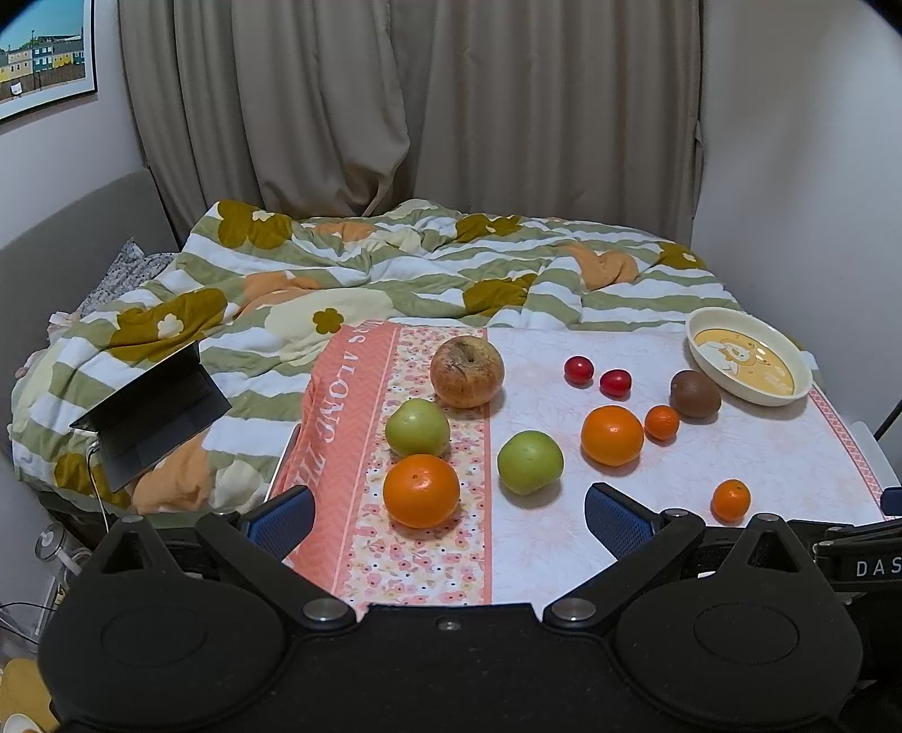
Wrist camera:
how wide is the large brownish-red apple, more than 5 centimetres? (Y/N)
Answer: Y.
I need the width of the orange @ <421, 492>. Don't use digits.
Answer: Six centimetres.
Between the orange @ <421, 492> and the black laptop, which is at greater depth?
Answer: The black laptop.
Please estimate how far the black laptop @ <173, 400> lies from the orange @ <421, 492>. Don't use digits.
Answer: Sixty-eight centimetres.
